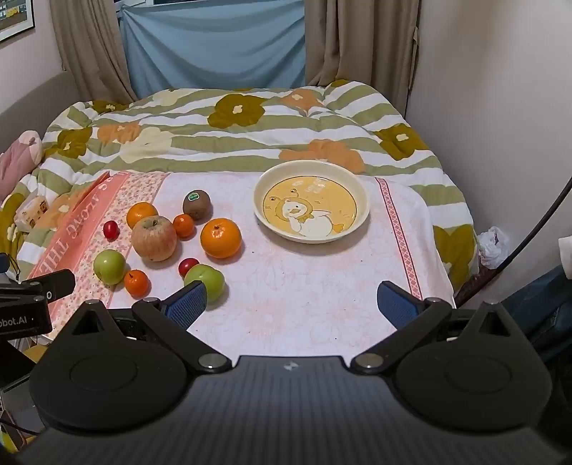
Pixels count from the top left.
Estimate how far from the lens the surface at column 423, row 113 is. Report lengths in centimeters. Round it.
About 125 cm.

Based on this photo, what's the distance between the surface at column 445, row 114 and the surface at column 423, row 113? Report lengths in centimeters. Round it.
About 22 cm.

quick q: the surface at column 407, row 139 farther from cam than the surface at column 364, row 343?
Yep.

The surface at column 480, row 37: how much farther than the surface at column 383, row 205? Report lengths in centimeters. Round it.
About 18 cm.

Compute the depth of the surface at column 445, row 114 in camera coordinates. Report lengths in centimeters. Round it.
About 105 cm.

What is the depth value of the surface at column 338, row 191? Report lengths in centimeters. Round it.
About 49 cm.

